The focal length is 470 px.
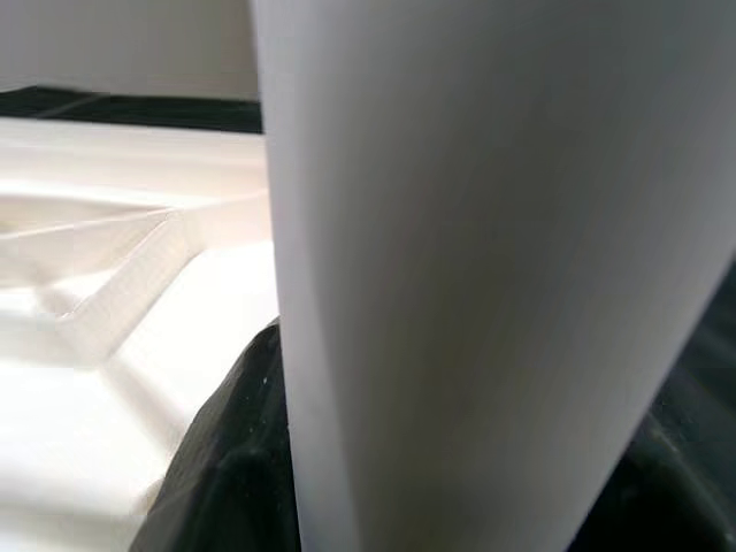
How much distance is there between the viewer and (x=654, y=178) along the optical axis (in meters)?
0.047

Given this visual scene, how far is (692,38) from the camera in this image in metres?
0.042

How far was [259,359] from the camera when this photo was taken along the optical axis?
6.9cm

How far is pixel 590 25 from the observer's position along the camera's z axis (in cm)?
4.1

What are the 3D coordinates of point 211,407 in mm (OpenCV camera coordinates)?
(-22, 19, 65)

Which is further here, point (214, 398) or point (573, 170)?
point (214, 398)

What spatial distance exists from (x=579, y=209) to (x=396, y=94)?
22mm

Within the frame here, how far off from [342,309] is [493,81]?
0.098ft

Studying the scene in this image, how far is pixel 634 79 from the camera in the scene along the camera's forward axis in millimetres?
44

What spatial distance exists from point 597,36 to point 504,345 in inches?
1.27

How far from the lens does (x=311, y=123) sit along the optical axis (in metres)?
0.052

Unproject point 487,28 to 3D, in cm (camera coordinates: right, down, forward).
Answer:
(1.1, -2.2, 4.1)

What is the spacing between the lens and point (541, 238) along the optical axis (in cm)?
4.9

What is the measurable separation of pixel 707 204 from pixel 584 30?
0.076 ft

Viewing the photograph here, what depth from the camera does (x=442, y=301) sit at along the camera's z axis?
0.170ft

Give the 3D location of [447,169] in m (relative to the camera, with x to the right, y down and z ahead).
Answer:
(0.008, -0.010, 0.047)

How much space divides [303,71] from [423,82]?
1.3 centimetres

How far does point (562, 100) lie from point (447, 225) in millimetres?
16

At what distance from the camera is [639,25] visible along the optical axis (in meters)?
0.041
